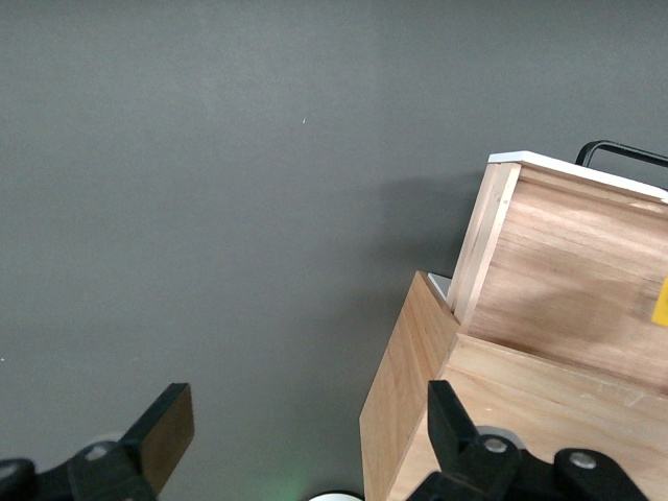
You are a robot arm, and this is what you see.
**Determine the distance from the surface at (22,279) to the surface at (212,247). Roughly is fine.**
About 28cm.

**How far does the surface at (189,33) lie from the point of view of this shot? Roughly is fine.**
49cm, roughly.

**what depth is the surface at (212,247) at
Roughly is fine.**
56cm or so.

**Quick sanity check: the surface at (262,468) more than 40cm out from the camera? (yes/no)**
yes

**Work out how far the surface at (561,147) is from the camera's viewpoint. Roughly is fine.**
52cm or so.

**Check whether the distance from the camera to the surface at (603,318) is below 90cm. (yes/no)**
yes

